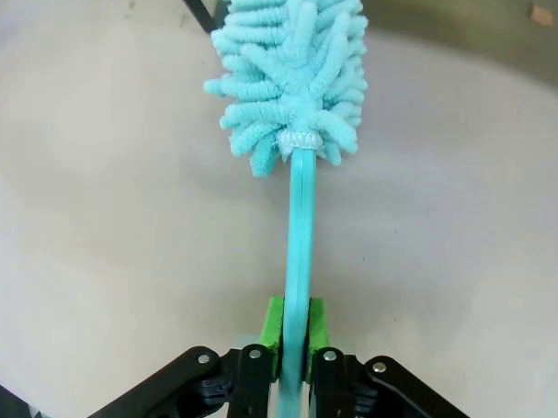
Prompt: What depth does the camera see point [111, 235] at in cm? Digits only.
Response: 23.8

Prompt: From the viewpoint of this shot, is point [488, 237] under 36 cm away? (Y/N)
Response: Y

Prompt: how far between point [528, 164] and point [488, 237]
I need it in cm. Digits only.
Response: 6.6

